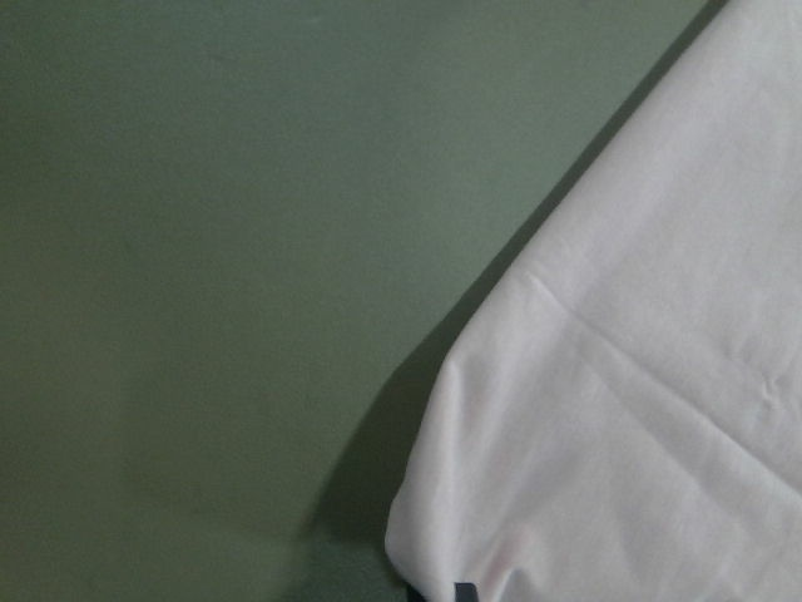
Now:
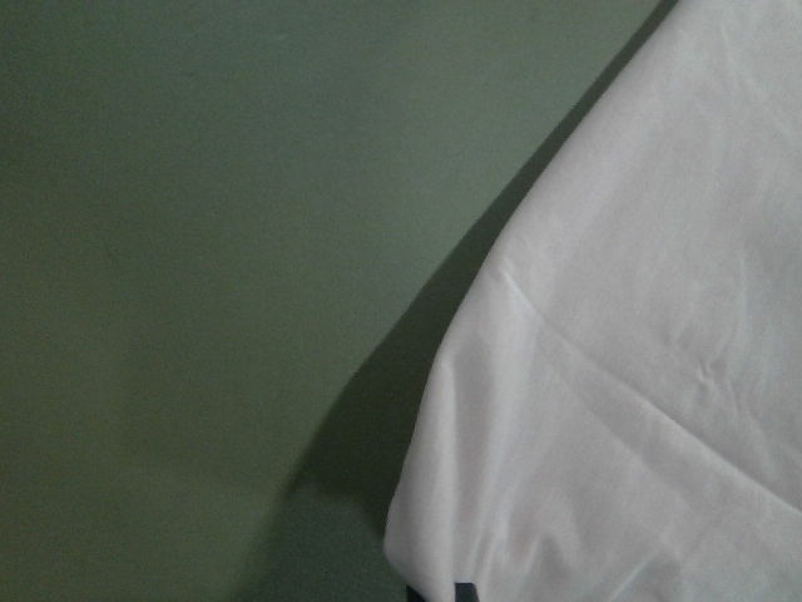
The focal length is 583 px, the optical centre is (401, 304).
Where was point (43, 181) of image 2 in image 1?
[60, 168]
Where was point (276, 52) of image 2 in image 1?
[309, 35]
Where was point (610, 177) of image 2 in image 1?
[667, 174]
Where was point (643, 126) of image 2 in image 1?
[703, 119]
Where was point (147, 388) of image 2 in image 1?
[164, 391]
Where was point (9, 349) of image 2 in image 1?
[20, 346]
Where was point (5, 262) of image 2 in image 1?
[18, 254]
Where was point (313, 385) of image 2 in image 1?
[342, 392]
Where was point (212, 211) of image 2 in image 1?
[238, 203]
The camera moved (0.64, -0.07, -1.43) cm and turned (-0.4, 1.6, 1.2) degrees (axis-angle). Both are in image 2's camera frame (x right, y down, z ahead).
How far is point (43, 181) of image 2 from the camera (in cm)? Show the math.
In image 1: (60, 168)
Lens distortion: small
Corrected for the turn = (60, 168) rotated by (0.4, -1.6, -1.2) degrees = (34, 169)
Shift in y = 169 - 181 = -12 px
Pixels from centre = 169 - 304 = -135 px
Depth = (focal length * move down - pixels from centre * move ahead) / shift = (583 * (-0.07) - (-135) * (-1.43)) / (-12) = (-40.81 - 193.05) / (-12) = -233.86 / (-12) = 19.5 cm
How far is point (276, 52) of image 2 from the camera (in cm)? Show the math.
In image 1: (309, 35)
Lens distortion: small
Corrected for the turn = (309, 35) rotated by (0.4, -1.6, -1.2) degrees = (286, 31)
Shift in y = 31 - 52 = -21 px
Pixels from centre = 31 - 304 = -273 px
Depth = (focal length * move down - pixels from centre * move ahead) / shift = (583 * (-0.07) - (-273) * (-1.43)) / (-21) = (-40.81 - 390.39) / (-21) = -431.2 / (-21) = 20.5 cm
